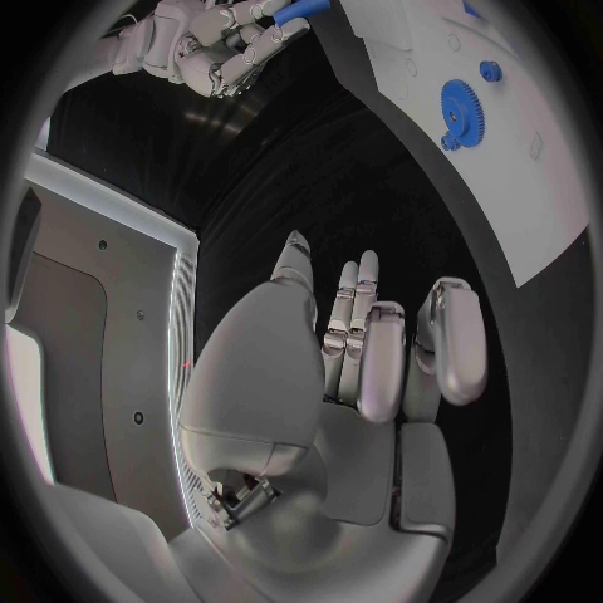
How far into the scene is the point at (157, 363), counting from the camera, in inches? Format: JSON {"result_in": 42.4}
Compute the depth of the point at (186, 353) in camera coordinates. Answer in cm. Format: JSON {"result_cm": 130.7}
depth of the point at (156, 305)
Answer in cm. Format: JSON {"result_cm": 116.9}
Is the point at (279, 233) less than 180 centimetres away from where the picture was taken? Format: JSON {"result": true}
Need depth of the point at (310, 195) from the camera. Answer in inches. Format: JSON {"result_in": 30.9}
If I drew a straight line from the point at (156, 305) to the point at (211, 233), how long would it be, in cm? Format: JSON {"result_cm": 74.0}
